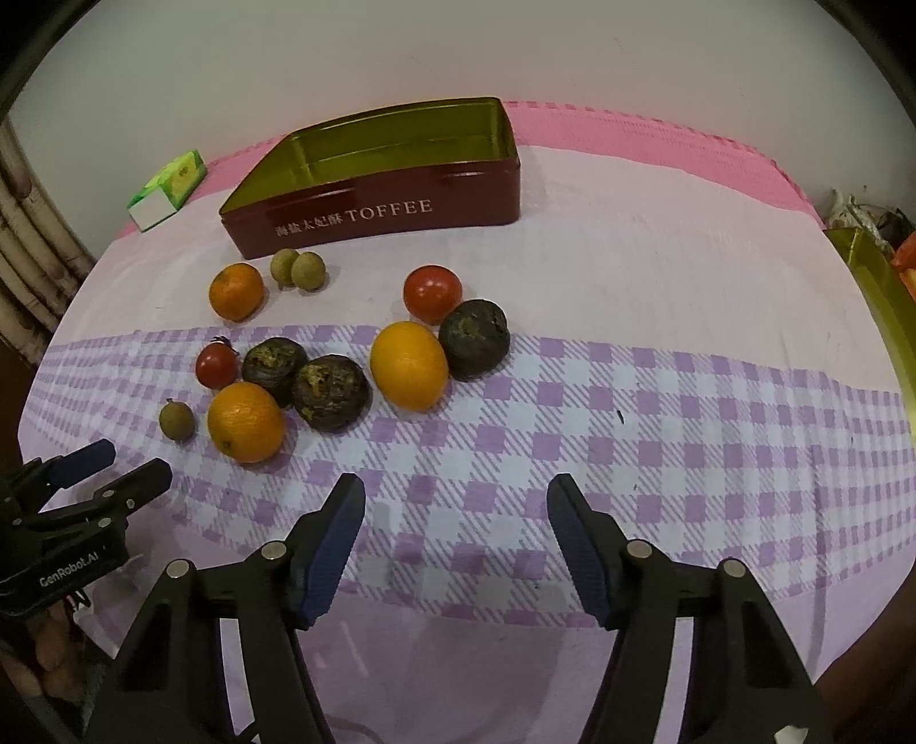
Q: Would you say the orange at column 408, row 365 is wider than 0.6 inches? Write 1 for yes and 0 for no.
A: 1
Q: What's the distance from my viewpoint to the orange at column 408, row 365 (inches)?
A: 5.9 inches.
